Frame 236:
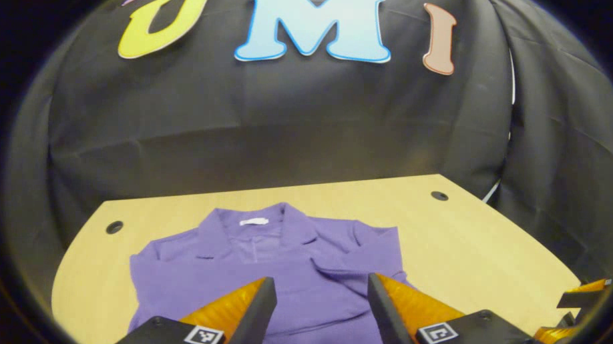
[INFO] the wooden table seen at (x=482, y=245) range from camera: 12.1 in.
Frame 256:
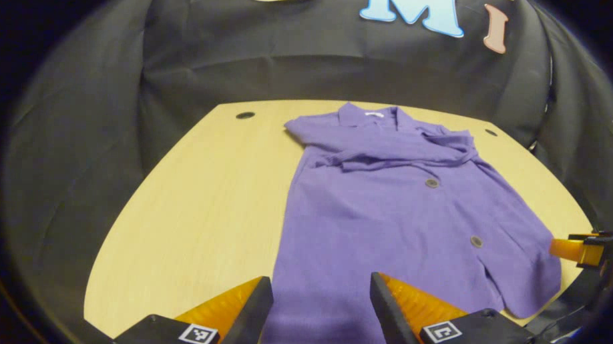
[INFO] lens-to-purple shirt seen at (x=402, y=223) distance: 10.1 in.
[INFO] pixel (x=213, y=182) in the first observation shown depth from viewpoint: 21.8 in.
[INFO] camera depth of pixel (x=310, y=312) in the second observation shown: 6.5 in.
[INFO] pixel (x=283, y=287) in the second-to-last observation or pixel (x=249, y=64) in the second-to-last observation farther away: Pixel (x=249, y=64) in the second-to-last observation.
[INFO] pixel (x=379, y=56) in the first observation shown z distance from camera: 19.5 in.
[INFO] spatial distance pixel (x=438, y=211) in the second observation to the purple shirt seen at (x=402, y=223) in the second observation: 2.8 in.
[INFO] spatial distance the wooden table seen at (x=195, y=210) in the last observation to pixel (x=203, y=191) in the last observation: 2.0 in.
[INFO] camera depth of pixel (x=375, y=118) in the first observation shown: 22.6 in.
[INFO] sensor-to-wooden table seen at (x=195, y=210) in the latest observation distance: 11.7 in.
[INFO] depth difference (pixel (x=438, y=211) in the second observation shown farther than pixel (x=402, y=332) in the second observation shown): 8.3 in.
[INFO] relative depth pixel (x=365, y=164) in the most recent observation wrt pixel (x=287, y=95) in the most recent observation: -15.3 in.
